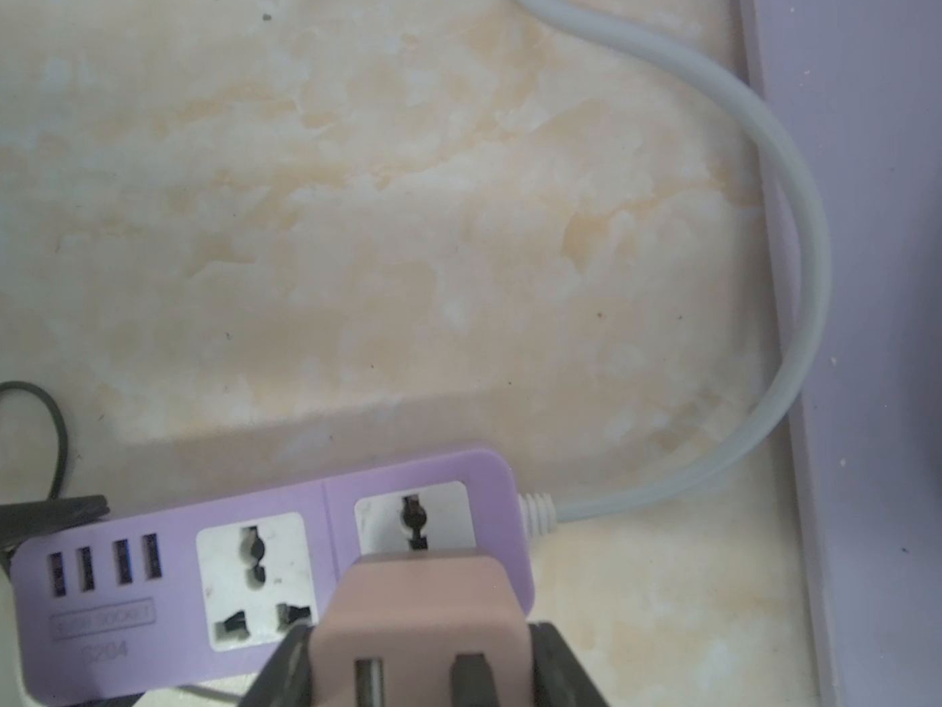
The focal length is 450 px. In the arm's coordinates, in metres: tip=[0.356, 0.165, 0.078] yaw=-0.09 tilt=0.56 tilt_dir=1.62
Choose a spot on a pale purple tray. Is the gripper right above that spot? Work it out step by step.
Pale purple tray: pixel (910, 44)
Going straight down, the gripper lands at: (424, 616)
Gap right in the picture ≈ 0.160 m
Gap up in the picture ≈ 0.156 m
Picture right, in the arm's axes = (cos(yaw), sin(yaw)) = (cos(-0.09), sin(-0.09)) = (0.996, -0.090)
Picture up, in the arm's axes = (-sin(yaw), cos(yaw)) = (0.090, 0.996)
Move = gap right · picture right + gap up · picture up = 0.160 · (0.996, -0.090) + 0.156 · (0.090, 0.996) = (0.173, 0.141) m
New position = tip + move = (0.356, 0.165) + (0.173, 0.141) = (0.529, 0.306) m
Distance to move = √(0.173² + 0.141²) = 0.223 m
Lined up (within 0.02 m)? 0.223 ≥ 0.02, so no
